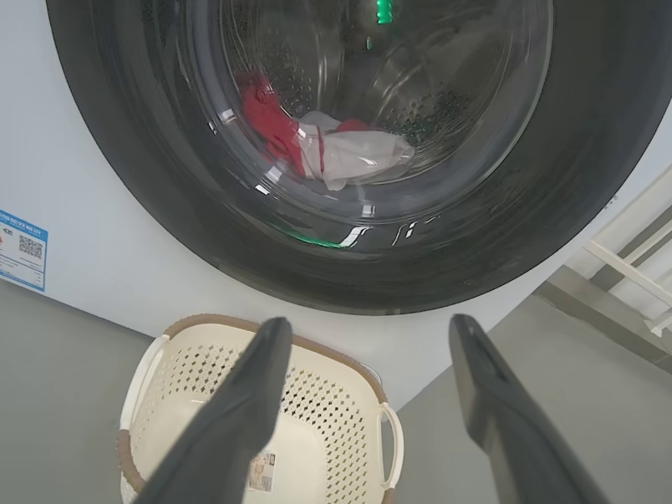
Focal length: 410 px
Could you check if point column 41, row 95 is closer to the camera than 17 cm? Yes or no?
no

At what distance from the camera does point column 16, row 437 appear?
45.7 cm

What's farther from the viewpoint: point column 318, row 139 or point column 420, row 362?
point column 420, row 362

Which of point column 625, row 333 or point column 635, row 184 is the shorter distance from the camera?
point column 635, row 184

